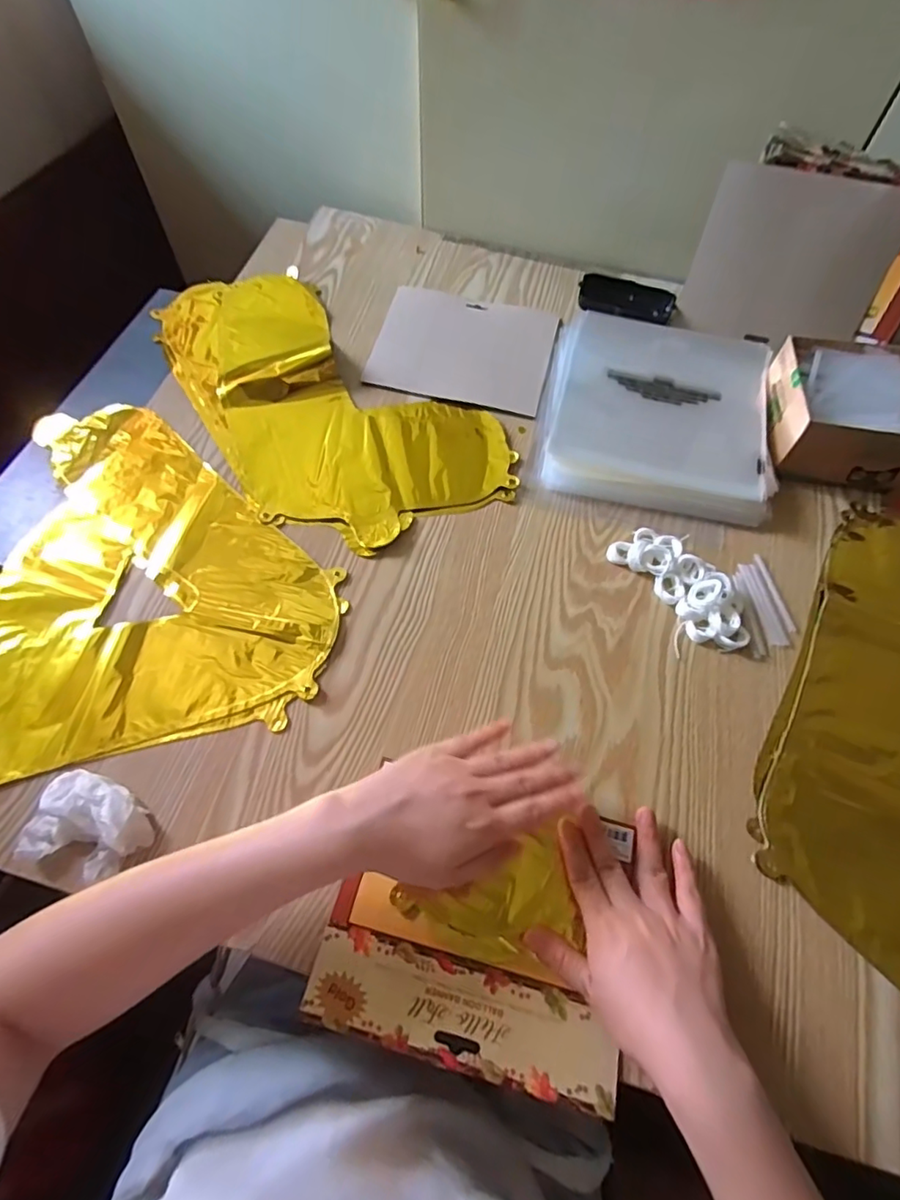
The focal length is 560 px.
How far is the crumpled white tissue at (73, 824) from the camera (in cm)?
37.8
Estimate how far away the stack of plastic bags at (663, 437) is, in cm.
57.3
